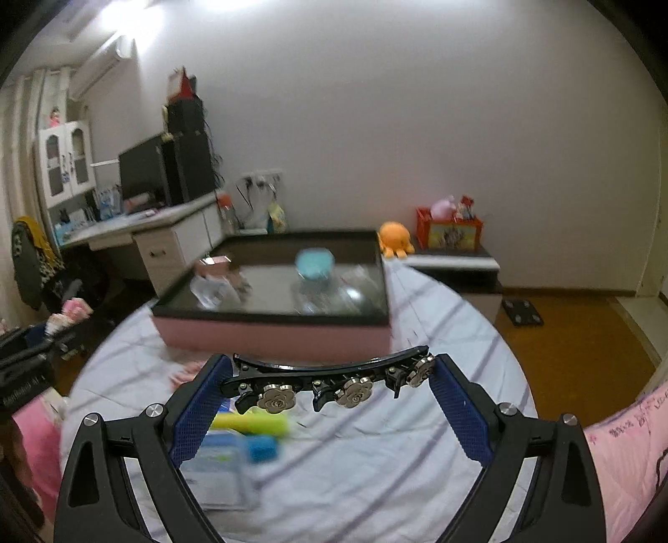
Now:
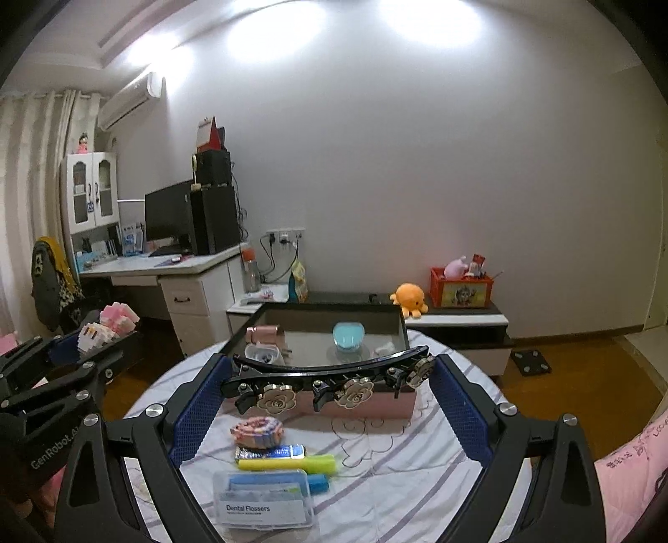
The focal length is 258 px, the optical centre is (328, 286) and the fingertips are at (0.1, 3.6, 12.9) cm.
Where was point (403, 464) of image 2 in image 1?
[377, 423]
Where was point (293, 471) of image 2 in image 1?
[227, 432]
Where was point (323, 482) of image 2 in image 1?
[269, 447]
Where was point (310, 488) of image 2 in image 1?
[254, 455]
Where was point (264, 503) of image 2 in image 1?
[193, 475]
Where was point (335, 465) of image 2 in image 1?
[287, 424]
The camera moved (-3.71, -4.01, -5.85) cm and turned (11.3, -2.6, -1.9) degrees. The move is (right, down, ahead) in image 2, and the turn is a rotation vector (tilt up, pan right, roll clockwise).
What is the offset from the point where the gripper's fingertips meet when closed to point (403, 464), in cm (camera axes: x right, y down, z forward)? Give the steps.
Same point in image 1: (377, 423)
Lens distortion: too large to triangulate
Estimated depth ≈ 21.7 cm
Right of the camera ≈ 7.9 cm
Down from the camera ≈ 18.8 cm
Offset = (right, down, depth) - fingertips = (7.9, 18.8, 21.7) - (0.1, 3.6, 12.9) = (7.8, 15.2, 8.8) cm
Between the fingers? no
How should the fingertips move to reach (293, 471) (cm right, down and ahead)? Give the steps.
Same point in image 1: (227, 432)
Lens distortion: too large to triangulate
Estimated depth ≈ 18.4 cm
Right of the camera ≈ -3.1 cm
Down from the camera ≈ 16.4 cm
Offset = (right, down, depth) - fingertips = (-3.1, 16.4, 18.4) - (0.1, 3.6, 12.9) = (-3.2, 12.8, 5.5) cm
Between the fingers? no
